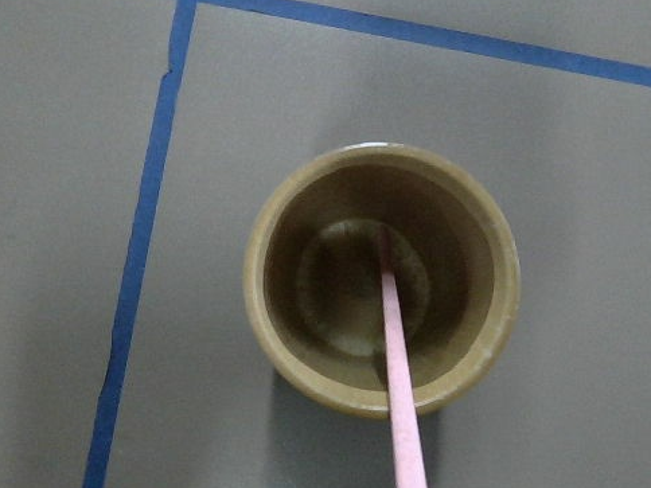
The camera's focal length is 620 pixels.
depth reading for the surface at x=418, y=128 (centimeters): 32.0
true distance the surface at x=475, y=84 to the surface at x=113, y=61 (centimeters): 18.4
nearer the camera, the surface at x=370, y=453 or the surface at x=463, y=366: surface at x=463, y=366
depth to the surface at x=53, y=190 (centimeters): 31.7
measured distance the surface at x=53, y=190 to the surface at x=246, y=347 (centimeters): 12.3
